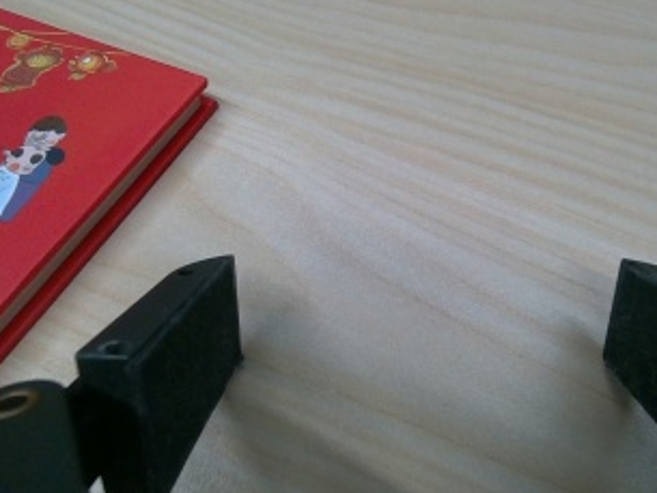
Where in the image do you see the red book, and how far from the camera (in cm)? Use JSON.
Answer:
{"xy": [16, 138], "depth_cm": 12.5}

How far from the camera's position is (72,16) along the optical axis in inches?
6.59

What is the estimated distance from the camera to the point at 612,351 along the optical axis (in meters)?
0.091

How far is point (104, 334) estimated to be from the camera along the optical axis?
64mm

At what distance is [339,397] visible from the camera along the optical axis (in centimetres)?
9.7

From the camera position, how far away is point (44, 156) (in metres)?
0.121

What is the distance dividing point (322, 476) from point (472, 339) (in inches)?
1.65

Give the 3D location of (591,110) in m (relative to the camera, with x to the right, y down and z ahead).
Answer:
(0.077, -0.040, 0.129)

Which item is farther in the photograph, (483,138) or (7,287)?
(483,138)

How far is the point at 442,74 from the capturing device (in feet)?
0.463

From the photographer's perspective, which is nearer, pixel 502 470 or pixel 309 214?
pixel 502 470

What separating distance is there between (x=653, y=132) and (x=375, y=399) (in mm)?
108

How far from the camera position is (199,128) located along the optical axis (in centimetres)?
13.7

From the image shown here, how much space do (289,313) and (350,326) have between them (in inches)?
0.55

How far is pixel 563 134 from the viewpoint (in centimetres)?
12.6

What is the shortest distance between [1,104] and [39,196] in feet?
0.116

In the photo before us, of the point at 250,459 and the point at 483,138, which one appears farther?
the point at 483,138

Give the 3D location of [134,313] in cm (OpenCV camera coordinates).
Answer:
(-2.7, 0.9, 6.9)
